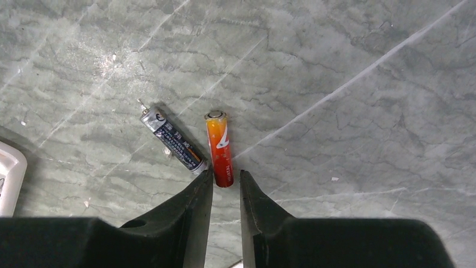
Out of the battery at pixel (215, 117) and the small white plastic cover at pixel (2, 164), the TCP is closer to the battery.
